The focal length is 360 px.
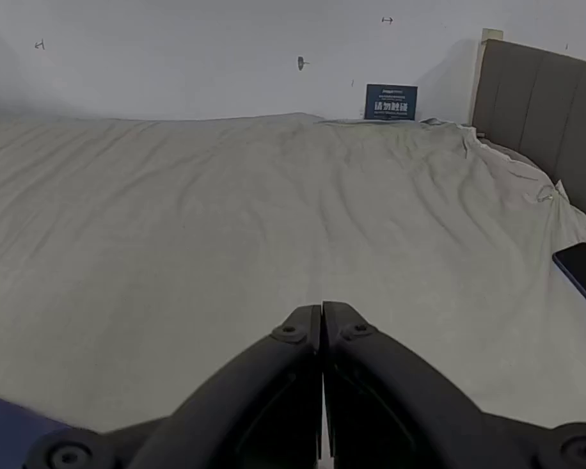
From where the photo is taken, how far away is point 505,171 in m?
0.724

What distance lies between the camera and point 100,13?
0.963 m

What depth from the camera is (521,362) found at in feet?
1.198

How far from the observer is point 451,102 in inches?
44.12

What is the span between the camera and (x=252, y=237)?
0.578 metres

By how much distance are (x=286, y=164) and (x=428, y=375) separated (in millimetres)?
758

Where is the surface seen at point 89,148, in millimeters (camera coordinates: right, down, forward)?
(-553, -204, 871)

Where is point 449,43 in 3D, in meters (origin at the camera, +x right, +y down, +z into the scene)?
(0.519, -0.617, 1.005)

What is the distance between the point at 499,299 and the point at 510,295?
0.77 inches

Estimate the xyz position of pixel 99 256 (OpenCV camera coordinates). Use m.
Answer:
(-0.297, 0.047, 0.519)

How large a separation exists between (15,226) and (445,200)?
0.808 metres

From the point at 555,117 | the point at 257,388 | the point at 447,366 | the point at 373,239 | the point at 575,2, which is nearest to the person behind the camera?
the point at 257,388

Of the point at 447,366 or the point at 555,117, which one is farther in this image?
the point at 555,117

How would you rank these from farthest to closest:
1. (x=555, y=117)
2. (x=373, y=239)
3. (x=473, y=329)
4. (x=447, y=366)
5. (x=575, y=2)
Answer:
(x=575, y=2)
(x=555, y=117)
(x=373, y=239)
(x=473, y=329)
(x=447, y=366)

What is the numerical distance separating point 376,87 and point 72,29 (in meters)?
1.099

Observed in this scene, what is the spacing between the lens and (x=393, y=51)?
1.033 meters

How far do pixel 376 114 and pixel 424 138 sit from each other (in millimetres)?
258

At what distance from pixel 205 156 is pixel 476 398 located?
2.407 ft

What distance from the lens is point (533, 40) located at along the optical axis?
972 millimetres

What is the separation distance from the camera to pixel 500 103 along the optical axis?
2.803 ft

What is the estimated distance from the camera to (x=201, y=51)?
3.424 feet

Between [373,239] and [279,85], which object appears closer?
[373,239]
